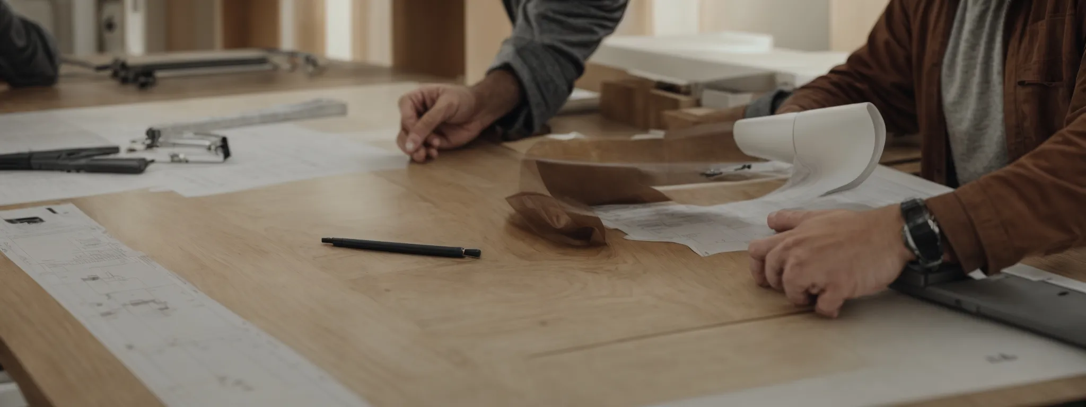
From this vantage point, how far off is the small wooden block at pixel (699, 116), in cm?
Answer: 171.9 cm
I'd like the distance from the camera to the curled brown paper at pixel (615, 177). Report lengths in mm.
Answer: 1445 mm
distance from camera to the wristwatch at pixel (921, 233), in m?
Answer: 1.181 m
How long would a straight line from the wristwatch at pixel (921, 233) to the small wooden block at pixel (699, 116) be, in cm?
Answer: 56.1 cm
